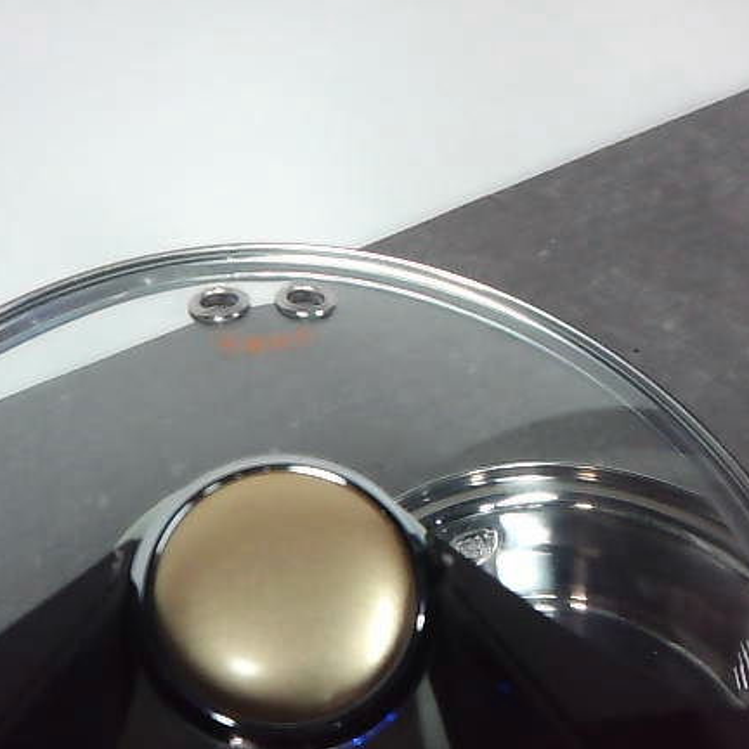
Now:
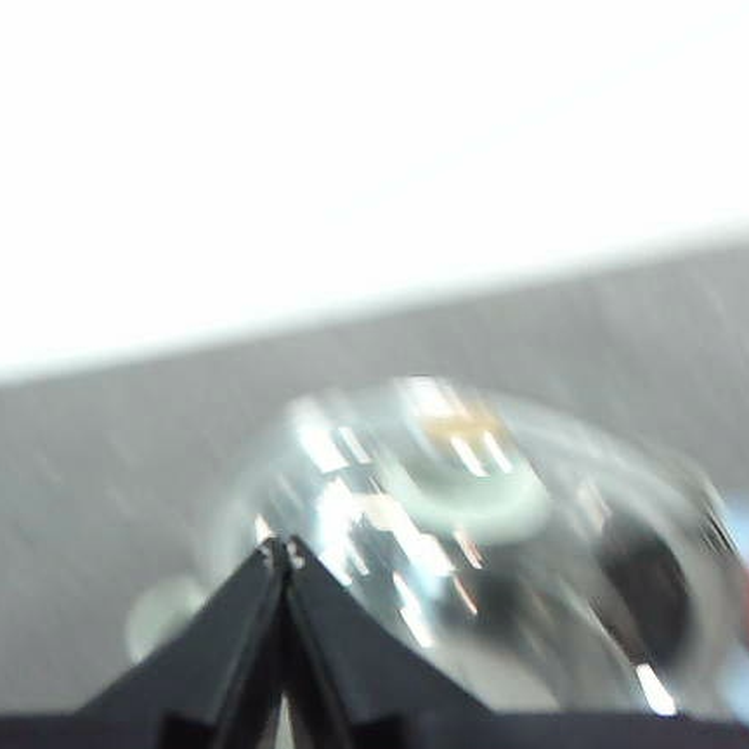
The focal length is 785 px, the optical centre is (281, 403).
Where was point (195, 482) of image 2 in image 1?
hidden
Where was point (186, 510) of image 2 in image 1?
hidden
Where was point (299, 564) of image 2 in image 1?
on the gripper
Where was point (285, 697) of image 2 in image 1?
on the gripper
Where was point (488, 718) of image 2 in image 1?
on the gripper
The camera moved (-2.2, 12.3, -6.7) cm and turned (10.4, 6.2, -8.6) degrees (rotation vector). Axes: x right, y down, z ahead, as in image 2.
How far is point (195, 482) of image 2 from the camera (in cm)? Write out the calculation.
In image 1: hidden, so can't triangulate
Depth by eye: about 63.3 cm
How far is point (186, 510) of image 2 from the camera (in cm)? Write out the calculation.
In image 1: hidden, so can't triangulate
Depth by eye: about 60.2 cm
